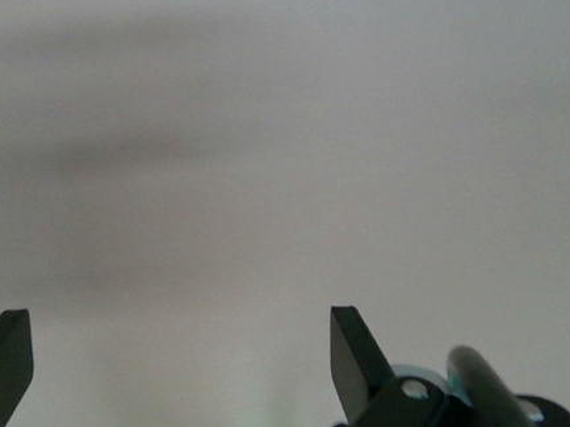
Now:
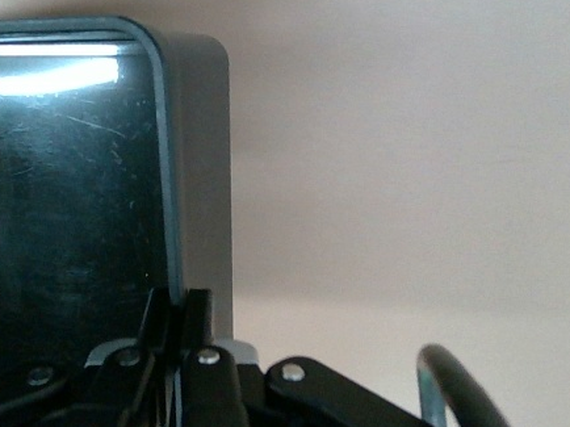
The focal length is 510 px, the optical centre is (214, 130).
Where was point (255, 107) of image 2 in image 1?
[108, 59]
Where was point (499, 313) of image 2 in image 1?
[310, 219]
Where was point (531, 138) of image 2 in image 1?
[315, 75]
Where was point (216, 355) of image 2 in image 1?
on the gripper
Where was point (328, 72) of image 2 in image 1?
[163, 29]
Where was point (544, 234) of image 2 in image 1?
[334, 151]
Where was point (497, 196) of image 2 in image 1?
[297, 123]
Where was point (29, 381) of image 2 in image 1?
on the gripper
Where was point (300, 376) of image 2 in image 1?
on the gripper
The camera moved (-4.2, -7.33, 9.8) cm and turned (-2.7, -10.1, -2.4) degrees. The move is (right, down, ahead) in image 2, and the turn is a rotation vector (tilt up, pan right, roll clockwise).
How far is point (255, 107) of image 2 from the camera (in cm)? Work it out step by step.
Same point in image 1: (108, 59)
Lens distortion: small
With the camera's turn undone = (108, 59) rotated by (2.7, 10.1, 2.4) degrees = (202, 33)
Disparity in y = 33 − 107 = -74 px
Pixels from centre = 33 − 130 = -97 px
Depth = (focal length × move down − pixels from centre × move ahead) / disparity = (510 × (-7.33) − (-97) × 9.8) / (-74) = (-3738.3 − (-950.6)) / (-74) = -2787.7 / (-74) = 37.7 cm
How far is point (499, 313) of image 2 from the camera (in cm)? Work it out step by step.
Same point in image 1: (310, 219)
Lens distortion: small
With the camera's turn undone = (310, 219) rotated by (2.7, 10.1, 2.4) degrees = (403, 204)
Disparity in y = 204 − 313 = -109 px
Pixels from centre = 204 − 130 = 74 px
Depth = (focal length × move down − pixels from centre × move ahead) / disparity = (510 × (-7.33) − 74 × 9.8) / (-109) = (-3738.3 − 725.2) / (-109) = -4463.5 / (-109) = 40.9 cm
